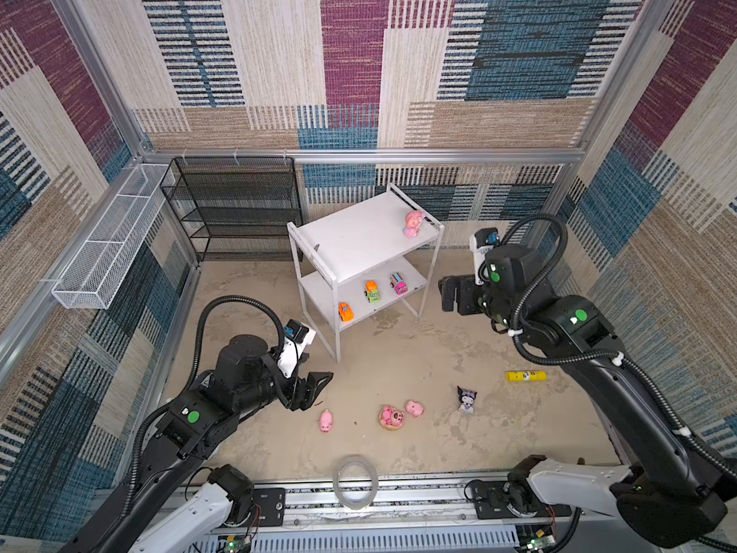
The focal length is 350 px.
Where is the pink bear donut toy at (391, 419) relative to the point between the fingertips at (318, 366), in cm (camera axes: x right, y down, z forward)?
16.1, 16.0, 14.7
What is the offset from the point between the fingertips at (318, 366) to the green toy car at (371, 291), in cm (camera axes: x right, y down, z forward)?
11.6, -14.4, 19.1
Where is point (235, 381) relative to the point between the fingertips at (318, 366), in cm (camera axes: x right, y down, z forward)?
-10.1, -2.3, -19.6
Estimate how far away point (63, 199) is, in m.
0.706
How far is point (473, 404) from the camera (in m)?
0.877
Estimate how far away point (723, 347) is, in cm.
62.0
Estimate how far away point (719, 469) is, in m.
0.368
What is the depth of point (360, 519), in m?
0.738
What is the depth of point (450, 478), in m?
0.806
